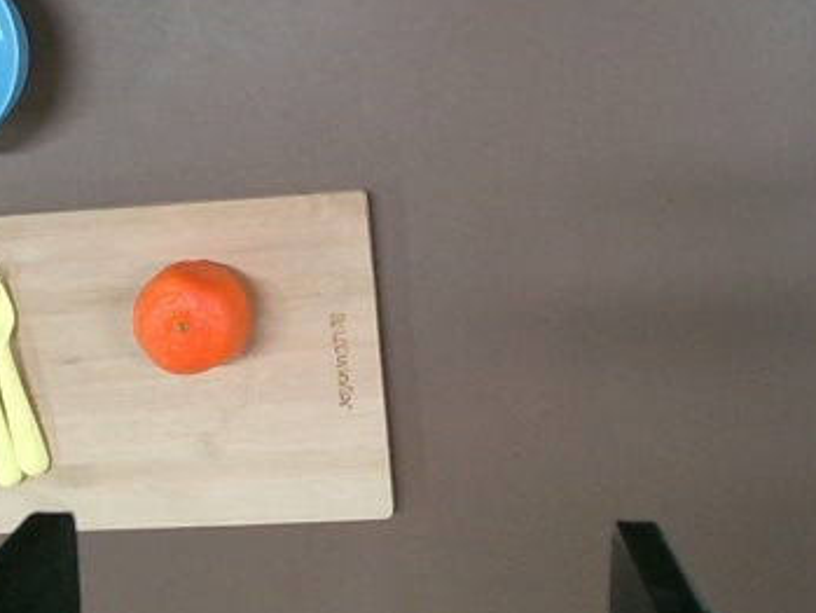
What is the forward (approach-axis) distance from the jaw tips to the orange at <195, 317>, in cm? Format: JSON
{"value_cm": 41}
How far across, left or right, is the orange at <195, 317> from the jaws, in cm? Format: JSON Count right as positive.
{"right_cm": -12}
